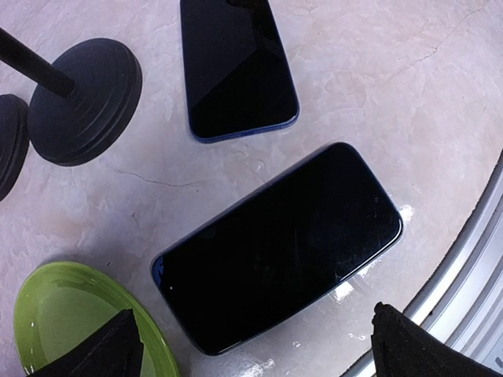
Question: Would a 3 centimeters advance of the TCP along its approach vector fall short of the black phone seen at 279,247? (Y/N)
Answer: Y.

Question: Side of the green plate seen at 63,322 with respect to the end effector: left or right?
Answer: With respect to the fingers, the green plate seen at 63,322 is located on the left.

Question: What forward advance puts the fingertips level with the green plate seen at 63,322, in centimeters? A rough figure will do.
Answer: For the fingertips to be even with the green plate seen at 63,322, the arm must advance 4 centimeters.

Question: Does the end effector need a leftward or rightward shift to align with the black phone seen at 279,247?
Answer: To grasp the black phone seen at 279,247, the jaws have to slide right.

